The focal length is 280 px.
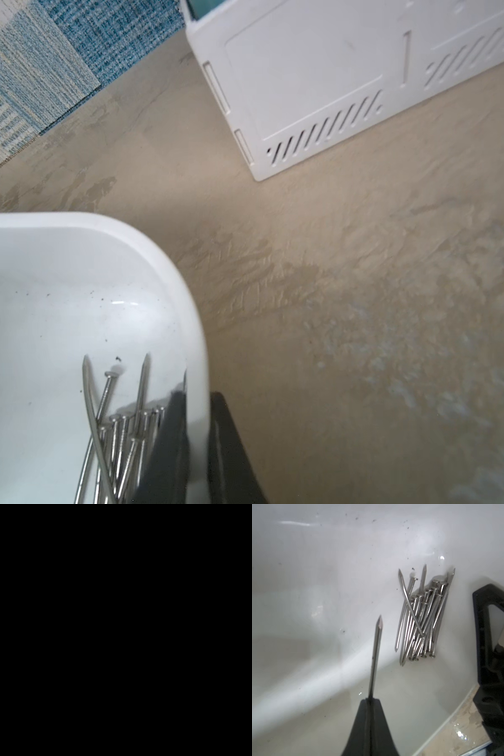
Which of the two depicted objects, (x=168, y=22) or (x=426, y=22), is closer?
(x=426, y=22)

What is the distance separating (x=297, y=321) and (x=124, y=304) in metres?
0.09

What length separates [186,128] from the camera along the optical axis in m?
0.24

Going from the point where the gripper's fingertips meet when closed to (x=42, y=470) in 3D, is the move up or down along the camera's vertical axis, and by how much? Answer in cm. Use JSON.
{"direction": "down", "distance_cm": 4.7}

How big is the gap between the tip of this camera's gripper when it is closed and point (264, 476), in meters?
0.05

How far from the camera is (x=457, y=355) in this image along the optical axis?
119 millimetres

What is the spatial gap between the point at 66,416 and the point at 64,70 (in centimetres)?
42.7

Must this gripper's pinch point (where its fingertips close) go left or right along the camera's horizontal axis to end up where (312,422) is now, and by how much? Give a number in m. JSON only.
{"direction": "right", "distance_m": 0.041}

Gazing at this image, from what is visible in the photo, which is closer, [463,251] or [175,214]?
[463,251]

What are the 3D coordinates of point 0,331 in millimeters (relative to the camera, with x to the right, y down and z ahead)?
(-139, 41, 133)

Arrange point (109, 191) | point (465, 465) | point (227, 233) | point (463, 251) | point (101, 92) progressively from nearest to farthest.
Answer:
point (465, 465)
point (463, 251)
point (227, 233)
point (109, 191)
point (101, 92)

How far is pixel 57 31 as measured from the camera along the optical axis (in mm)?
323

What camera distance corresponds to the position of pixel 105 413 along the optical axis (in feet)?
0.41

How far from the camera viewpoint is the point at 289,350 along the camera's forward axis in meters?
0.14

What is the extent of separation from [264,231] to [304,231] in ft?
0.07

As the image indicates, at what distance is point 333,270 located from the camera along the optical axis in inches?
5.75

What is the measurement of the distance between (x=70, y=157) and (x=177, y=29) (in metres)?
0.21

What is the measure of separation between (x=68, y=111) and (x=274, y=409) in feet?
1.57

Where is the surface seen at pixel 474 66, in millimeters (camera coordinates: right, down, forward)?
(105, -84, 160)

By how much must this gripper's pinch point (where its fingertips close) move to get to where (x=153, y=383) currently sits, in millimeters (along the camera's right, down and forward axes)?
(-28, 8, 34)

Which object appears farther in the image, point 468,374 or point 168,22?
point 168,22

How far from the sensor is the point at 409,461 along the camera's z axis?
0.11 m

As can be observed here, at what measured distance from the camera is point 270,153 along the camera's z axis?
16.8 cm

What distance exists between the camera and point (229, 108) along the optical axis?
139mm

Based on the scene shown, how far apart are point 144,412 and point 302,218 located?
0.397 ft

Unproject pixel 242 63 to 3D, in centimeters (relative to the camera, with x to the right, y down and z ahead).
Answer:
(-0.5, -7.7, 12.5)

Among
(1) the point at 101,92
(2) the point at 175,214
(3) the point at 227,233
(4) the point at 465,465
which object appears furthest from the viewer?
(1) the point at 101,92
